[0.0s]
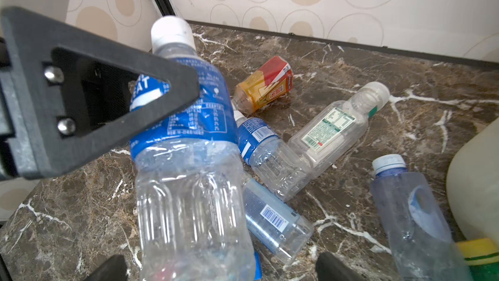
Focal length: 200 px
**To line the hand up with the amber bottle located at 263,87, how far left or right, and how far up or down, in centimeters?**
Pointing the fingers straight at the amber bottle located at 263,87 calls for a shift of 7.8 cm to the right and 2.6 cm up.

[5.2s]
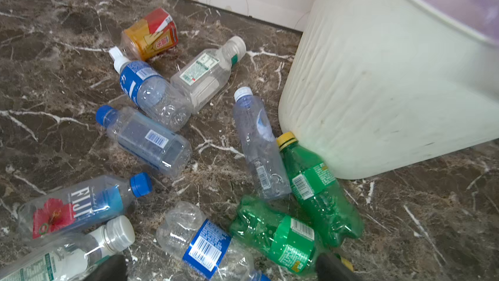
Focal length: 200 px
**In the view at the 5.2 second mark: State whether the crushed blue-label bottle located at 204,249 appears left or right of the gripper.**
With the gripper as reference, the crushed blue-label bottle located at 204,249 sits to the left.

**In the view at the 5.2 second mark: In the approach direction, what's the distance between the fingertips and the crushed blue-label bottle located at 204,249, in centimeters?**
Moving straight along its axis, the tool tip reaches the level of the crushed blue-label bottle located at 204,249 after 10.1 cm.

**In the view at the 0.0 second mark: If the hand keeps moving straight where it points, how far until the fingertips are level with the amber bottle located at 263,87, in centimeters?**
For the fingertips to be even with the amber bottle located at 263,87, the arm must advance 29.4 cm.

